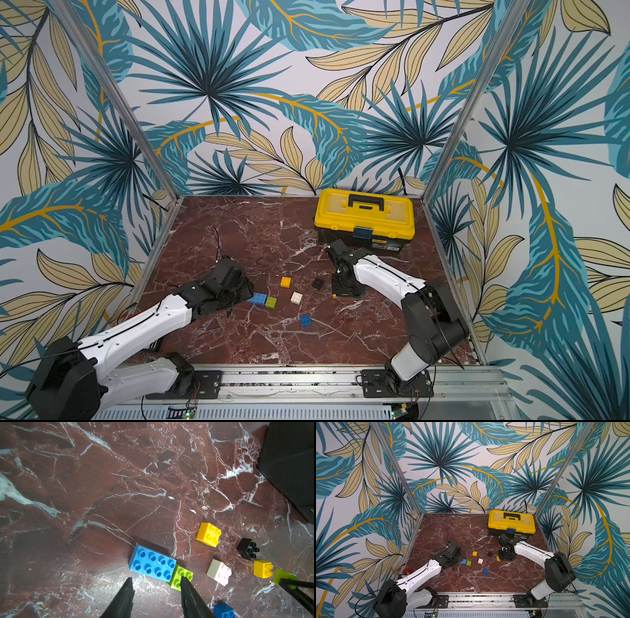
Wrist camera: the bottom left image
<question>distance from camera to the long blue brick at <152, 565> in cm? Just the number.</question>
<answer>15.3</answer>
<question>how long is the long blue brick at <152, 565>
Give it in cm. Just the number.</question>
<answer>6.7</answer>
